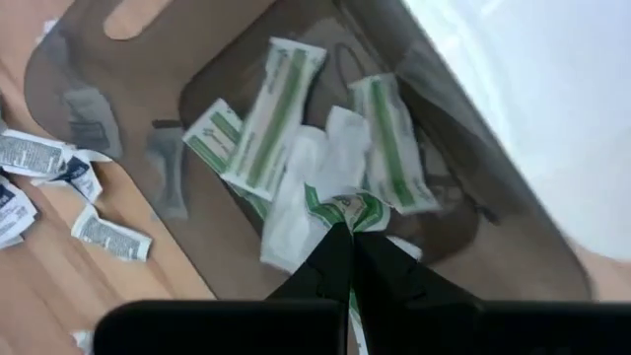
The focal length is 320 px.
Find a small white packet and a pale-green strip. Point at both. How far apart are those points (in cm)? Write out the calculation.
Small white packet: at (121, 241), depth ≈ 23.1 cm
Pale-green strip: at (299, 58), depth ≈ 17.2 cm
Offset across the image ≈ 17.2 cm
Depth offset = 23.1 - 17.2 = 5.9 cm
Distance = √(offset across the image² + depth offset²) = √(17.2² + 5.9²) = 18.2 cm
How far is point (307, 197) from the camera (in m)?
0.17
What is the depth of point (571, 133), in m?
0.15
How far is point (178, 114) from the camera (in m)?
0.20
